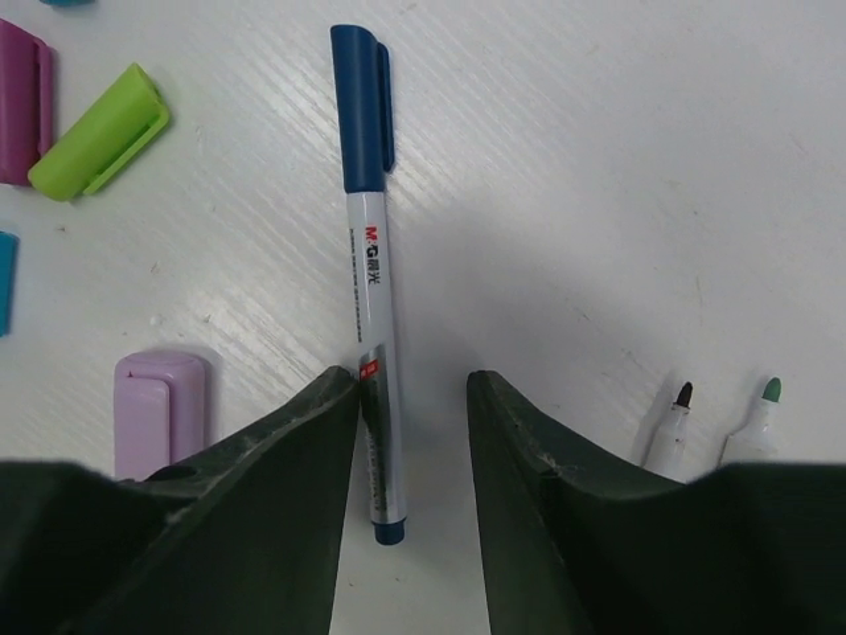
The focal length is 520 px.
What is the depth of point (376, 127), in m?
0.134
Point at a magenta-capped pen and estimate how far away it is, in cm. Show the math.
Location: (24, 56)
Edges: (27, 32), (27, 185)
Size in pixels = 185 - 32 = 153 px
Physical size ≈ 3.9 cm
Distance = focal length × physical size / size in pixels = 520 × 3.9 / 153 = 13.3 cm
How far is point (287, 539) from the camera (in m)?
0.072
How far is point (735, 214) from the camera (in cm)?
14.4
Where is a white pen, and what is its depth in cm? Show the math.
Location: (360, 58)
Edges: (358, 26), (401, 540)
Size in pixels = √((401 - 358)² + (540 - 26)²) = 516 px
Physical size ≈ 14.0 cm
Distance = focal length × physical size / size in pixels = 520 × 14.0 / 516 = 14.1 cm
